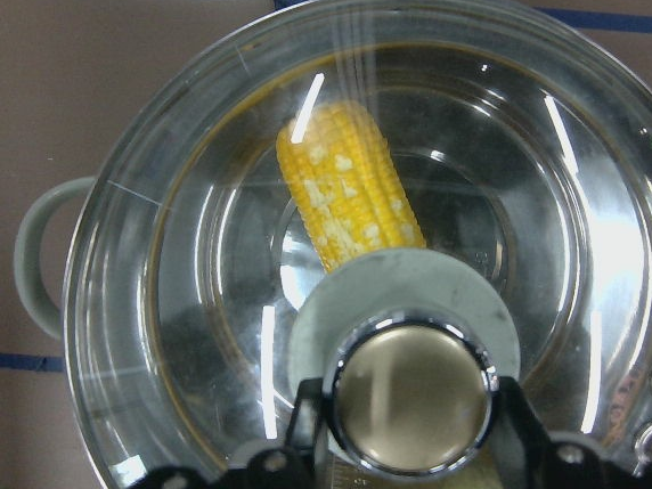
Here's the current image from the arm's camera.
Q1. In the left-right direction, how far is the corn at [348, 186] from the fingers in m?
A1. About 0.020 m to the left.

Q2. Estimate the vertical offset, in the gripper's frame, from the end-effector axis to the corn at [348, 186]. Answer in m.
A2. It's 0.062 m up in the gripper's frame.

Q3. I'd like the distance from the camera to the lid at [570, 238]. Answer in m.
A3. I'd say 0.251 m.

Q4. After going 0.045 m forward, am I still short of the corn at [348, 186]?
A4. yes

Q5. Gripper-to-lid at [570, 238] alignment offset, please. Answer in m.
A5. 0.084 m to the right and 0.036 m up.

